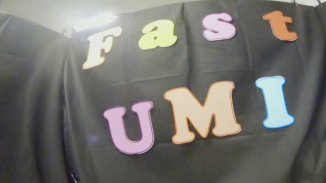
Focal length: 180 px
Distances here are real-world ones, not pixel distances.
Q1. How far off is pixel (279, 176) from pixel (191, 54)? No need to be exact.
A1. 95 cm

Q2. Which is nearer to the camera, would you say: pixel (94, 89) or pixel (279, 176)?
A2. Pixel (279, 176)

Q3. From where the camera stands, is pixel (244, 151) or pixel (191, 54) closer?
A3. Pixel (244, 151)

